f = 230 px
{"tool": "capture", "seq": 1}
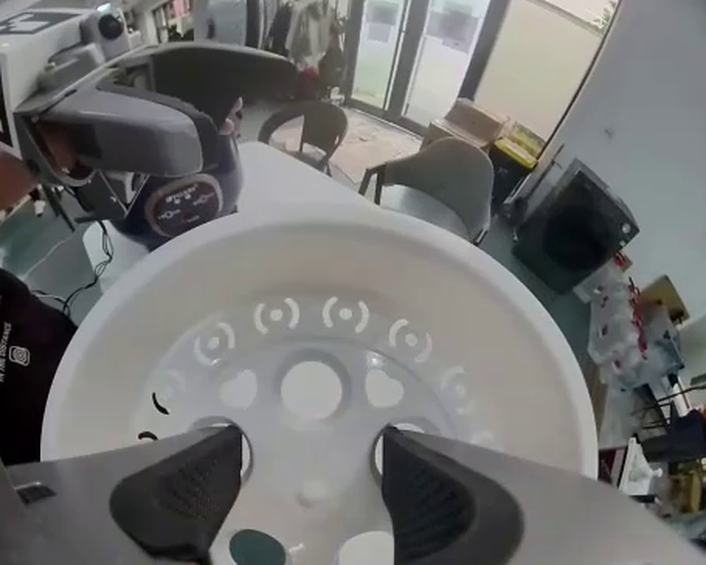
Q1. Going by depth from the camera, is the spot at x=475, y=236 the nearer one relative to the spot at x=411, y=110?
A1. Yep

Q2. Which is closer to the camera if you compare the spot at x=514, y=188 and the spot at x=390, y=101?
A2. The spot at x=514, y=188

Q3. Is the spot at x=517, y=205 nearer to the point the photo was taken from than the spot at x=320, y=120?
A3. Nope

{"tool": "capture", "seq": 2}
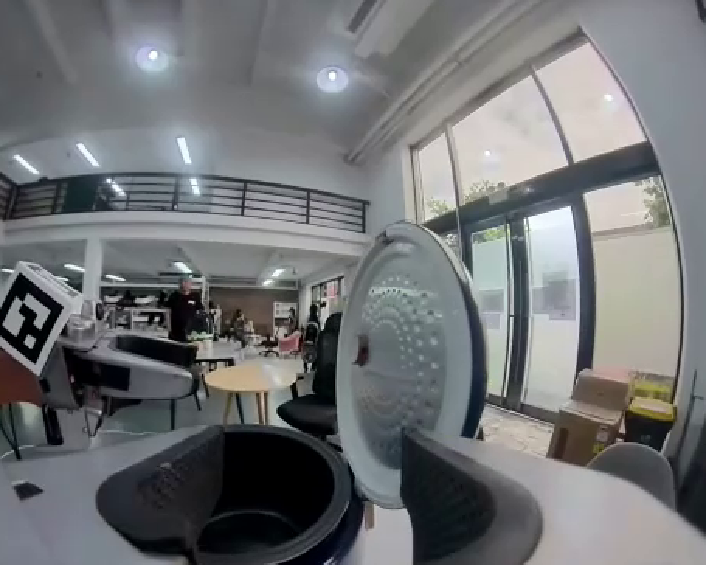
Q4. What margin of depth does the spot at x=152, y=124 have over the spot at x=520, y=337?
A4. 122 centimetres

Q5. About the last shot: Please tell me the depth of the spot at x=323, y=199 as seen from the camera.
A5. 506 centimetres

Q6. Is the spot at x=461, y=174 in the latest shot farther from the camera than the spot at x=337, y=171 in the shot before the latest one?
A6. Yep

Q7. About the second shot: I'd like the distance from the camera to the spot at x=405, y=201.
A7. 442 centimetres

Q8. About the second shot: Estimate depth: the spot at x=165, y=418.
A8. 175 centimetres

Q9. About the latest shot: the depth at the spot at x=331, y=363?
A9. 188 centimetres

